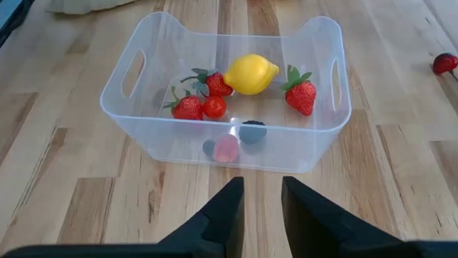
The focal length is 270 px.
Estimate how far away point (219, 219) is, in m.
0.070
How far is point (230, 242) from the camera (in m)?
0.066
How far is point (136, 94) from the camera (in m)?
0.272
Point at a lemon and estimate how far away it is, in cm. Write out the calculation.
Location: (251, 75)
Endpoints: (238, 92), (262, 56)
Size in pixels = √((262 - 238)² + (92 - 56)²) = 43 px
Real size ≈ 4.5 cm
Distance from the camera = focal length · real size / size in pixels = 270 · 4.5 / 43 = 28.3 cm
